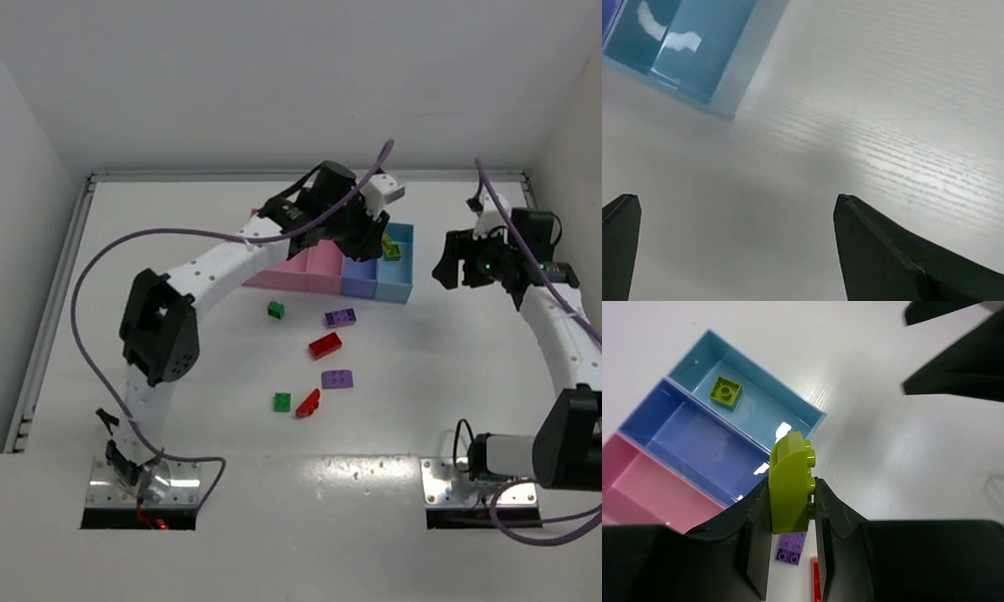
How big is the gap between the gripper tips and the bins seen at [701, 5]? -> 211 millimetres.
